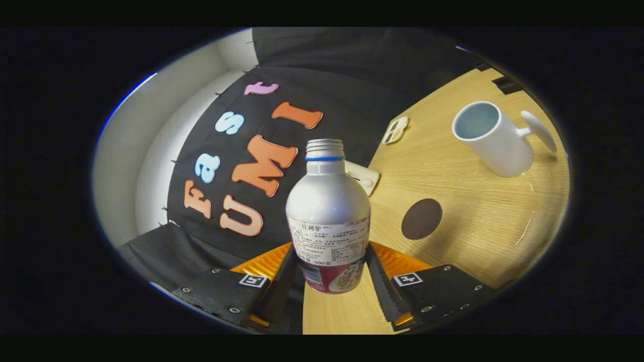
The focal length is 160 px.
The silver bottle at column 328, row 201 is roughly 58 mm across.
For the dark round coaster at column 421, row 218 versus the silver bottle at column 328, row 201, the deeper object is the dark round coaster.
